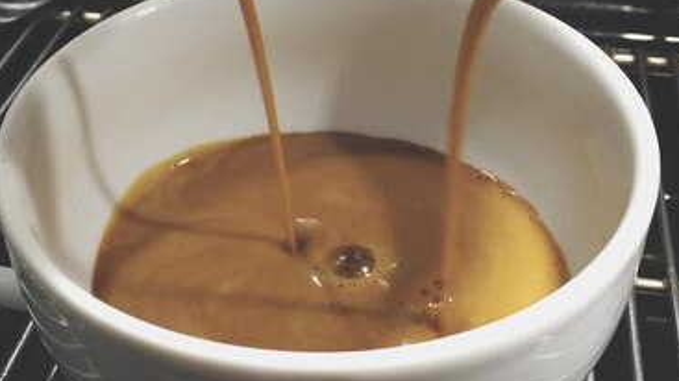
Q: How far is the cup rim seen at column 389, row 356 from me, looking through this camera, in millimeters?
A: 238 millimeters
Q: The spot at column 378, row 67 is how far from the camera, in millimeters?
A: 327 millimeters
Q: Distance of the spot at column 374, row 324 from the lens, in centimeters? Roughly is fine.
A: 28 centimeters
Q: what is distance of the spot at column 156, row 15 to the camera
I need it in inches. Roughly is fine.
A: 12 inches
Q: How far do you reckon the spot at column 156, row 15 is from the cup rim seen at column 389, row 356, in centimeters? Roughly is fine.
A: 9 centimeters
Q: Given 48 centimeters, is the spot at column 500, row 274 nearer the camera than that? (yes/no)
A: Yes
